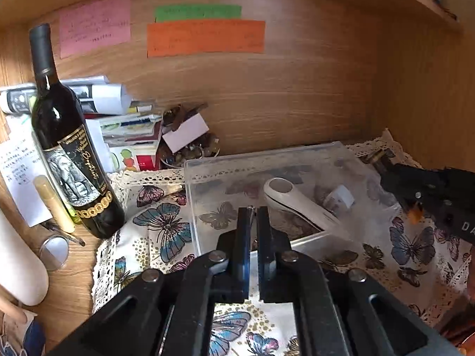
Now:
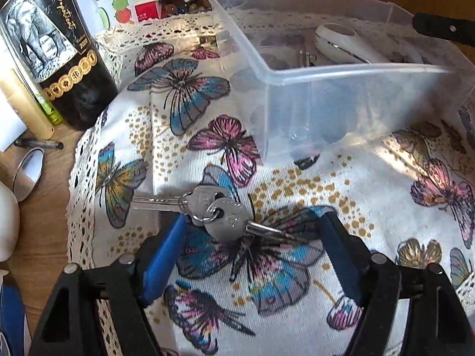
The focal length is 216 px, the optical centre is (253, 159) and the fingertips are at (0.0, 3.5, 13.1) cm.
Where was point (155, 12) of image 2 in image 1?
[151, 162]
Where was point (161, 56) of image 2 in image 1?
[155, 197]
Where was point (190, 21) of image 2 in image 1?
[175, 172]
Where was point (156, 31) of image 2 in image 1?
[152, 176]
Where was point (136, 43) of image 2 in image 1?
[137, 183]
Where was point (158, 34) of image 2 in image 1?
[153, 179]
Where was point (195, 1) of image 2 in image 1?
[180, 152]
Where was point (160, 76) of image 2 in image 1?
[154, 216]
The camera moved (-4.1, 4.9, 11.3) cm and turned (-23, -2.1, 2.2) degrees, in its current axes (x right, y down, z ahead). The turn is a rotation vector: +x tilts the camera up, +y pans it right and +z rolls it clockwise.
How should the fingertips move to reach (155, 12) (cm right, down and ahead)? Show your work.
In image 1: (151, 162)
Lens distortion: too large to triangulate
Depth by eye ≈ 17.2 cm
Right of the camera ≈ -10.4 cm
Down from the camera ≈ -15.7 cm
From the fingertips = (right, down, depth) - fingertips = (-10.4, -15.7, 17.2) - (0.0, 3.5, 13.1) = (-10.4, -19.2, 4.1) cm
Between the fingers? no
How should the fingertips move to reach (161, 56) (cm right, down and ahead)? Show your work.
In image 1: (155, 197)
Lens distortion: too large to triangulate
Depth by eye ≈ 19.3 cm
Right of the camera ≈ -9.7 cm
Down from the camera ≈ -10.9 cm
From the fingertips = (right, down, depth) - fingertips = (-9.7, -10.9, 19.3) - (0.0, 3.5, 13.1) = (-9.7, -14.4, 6.2) cm
Between the fingers? no
